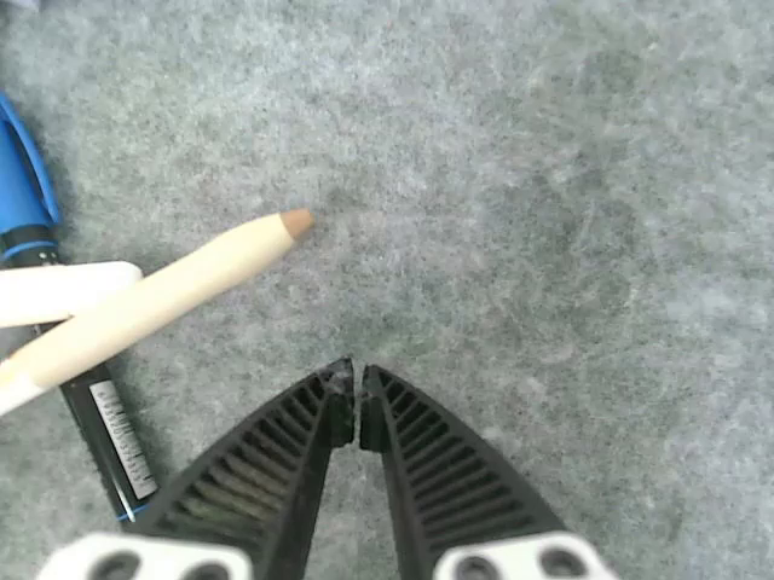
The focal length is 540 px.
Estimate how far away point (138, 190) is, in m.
0.14
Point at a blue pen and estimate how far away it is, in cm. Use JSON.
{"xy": [24, 181], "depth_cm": 12.9}
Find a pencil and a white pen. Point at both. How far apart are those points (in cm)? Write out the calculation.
Pencil: at (146, 303), depth ~ 11.5 cm
White pen: at (61, 294), depth ~ 12.0 cm
Offset in the image plane ~ 2.1 cm
Depth offset = 12.0 - 11.5 = 0.5 cm
Straight-line distance = sqrt(offset in the image plane**2 + depth offset**2) = sqrt(2.1**2 + 0.5**2) = 2.2 cm
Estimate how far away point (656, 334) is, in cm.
13.9
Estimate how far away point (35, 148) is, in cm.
13.1
